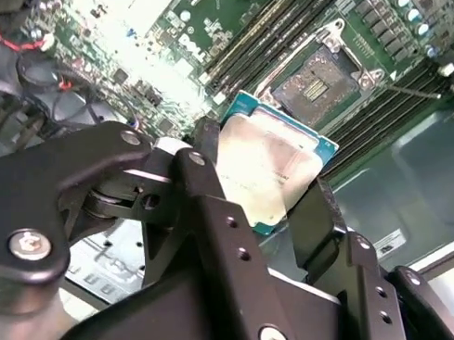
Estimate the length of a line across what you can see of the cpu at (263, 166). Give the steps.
True span ≈ 4.3 cm
Edge pixels: (218, 138), (304, 192)
Span in pixels = √((304 - 218)² + (192 - 138)²) = 102 px
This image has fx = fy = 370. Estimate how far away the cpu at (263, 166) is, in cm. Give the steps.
Distance from the camera = focal length · true span / span in pixels = 370 · 4.3 / 102 = 15.6 cm
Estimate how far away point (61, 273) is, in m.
0.065
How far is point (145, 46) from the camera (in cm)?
31.3
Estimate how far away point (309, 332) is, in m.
0.081
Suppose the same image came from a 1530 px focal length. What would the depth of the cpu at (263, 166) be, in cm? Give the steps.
Distance from the camera = focal length · true span / span in pixels = 1530 · 4.3 / 102 = 64.5 cm
